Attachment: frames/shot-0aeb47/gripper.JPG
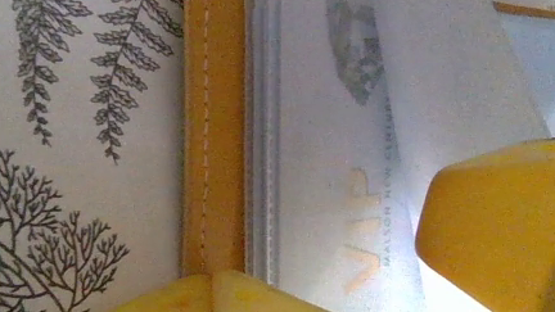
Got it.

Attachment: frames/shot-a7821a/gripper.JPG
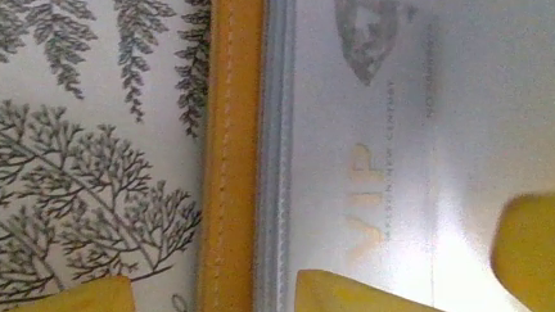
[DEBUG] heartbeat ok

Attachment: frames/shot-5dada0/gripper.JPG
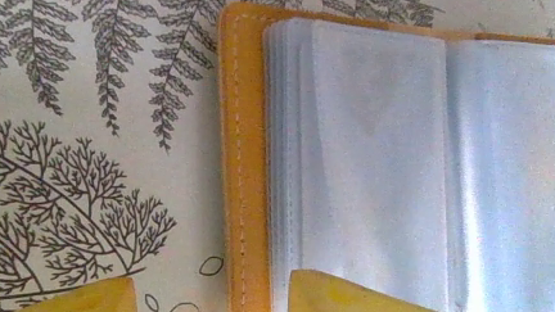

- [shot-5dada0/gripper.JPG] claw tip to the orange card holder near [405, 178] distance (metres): 0.070
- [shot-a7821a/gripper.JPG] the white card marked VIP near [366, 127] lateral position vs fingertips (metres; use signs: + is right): 0.036
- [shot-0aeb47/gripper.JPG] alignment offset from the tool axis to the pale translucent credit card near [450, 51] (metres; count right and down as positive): 0.051, -0.037
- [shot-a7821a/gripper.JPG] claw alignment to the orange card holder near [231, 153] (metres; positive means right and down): 0.004, -0.021
